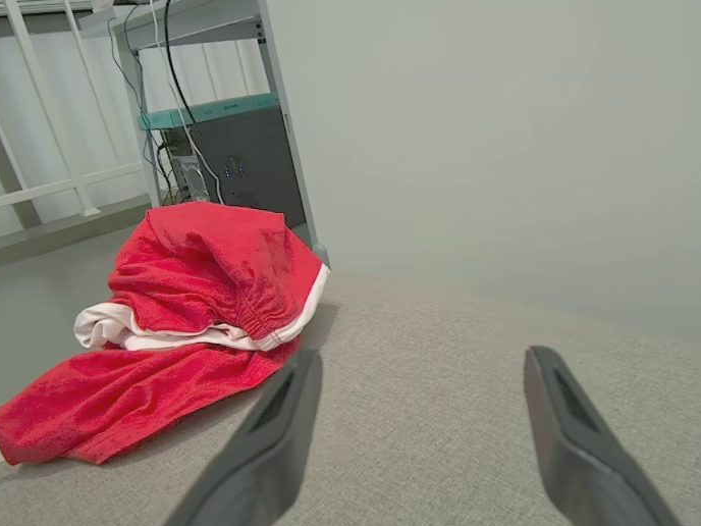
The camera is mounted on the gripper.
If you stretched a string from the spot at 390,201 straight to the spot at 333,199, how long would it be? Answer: 15.7 centimeters
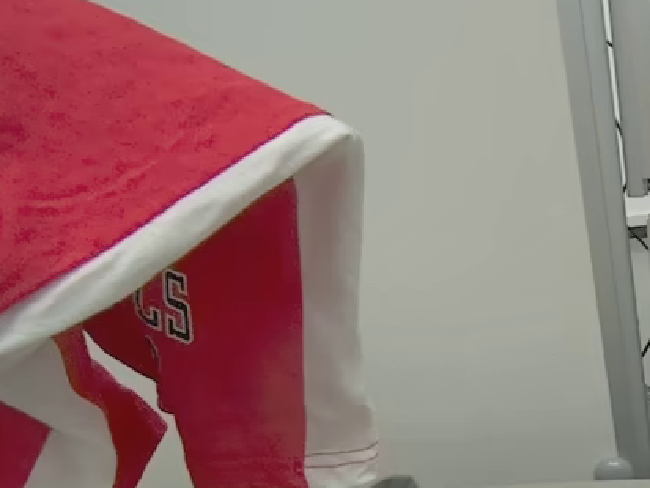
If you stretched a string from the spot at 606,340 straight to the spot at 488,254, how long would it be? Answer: 13.5 centimeters
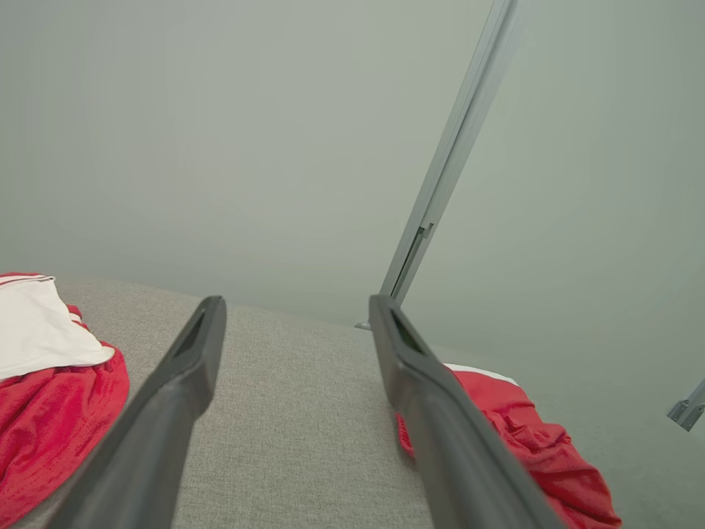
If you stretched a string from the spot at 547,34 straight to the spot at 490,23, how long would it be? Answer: 11.6 centimeters
